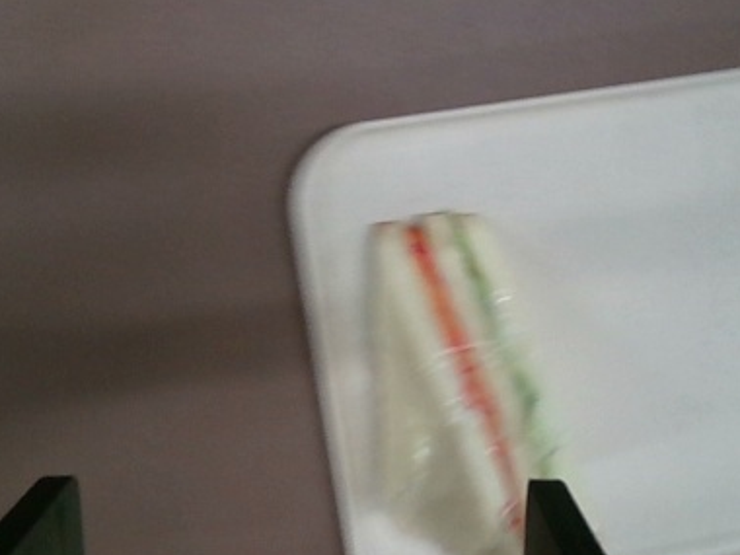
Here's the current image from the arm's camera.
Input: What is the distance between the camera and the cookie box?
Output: no cookie box visible
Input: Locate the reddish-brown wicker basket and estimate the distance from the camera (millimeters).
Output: reddish-brown wicker basket not found
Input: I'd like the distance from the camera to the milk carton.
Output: milk carton not visible
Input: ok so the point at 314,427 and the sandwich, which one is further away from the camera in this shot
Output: the point at 314,427
